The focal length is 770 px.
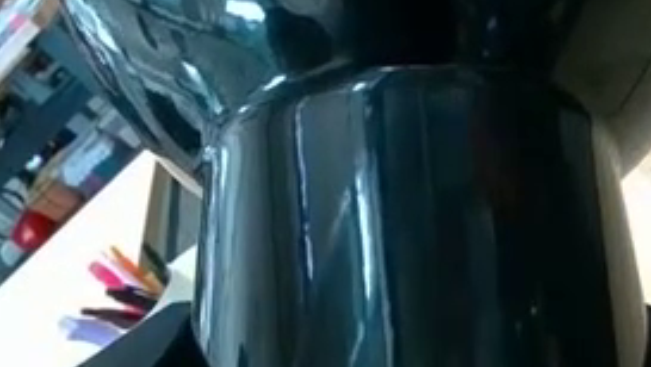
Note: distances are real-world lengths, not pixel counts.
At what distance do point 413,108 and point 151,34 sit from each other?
0.111ft

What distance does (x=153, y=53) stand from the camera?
0.09 metres

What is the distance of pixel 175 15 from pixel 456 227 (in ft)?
0.13

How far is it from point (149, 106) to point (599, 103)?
55mm

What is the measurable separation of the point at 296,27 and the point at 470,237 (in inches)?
1.14

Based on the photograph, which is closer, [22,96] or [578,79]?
[578,79]

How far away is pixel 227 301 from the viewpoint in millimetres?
81

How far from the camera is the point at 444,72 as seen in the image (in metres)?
0.08

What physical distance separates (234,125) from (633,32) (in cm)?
4.6

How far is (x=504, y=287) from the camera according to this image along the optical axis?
2.94 inches

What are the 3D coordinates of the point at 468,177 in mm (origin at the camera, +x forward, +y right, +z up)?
(76, 14, 1)

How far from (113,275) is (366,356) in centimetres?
58.9

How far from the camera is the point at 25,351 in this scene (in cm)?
115.8

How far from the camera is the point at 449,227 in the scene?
0.246 feet

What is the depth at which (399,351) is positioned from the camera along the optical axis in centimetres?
7.3

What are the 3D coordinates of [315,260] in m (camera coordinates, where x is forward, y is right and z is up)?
(0.076, -0.001, -0.008)

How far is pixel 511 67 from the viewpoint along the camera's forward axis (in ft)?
0.27

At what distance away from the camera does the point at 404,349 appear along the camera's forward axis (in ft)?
0.24

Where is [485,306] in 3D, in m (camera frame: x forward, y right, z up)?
(0.074, 0.015, -0.012)

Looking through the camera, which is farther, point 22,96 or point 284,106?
point 22,96

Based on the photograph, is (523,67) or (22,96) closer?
(523,67)
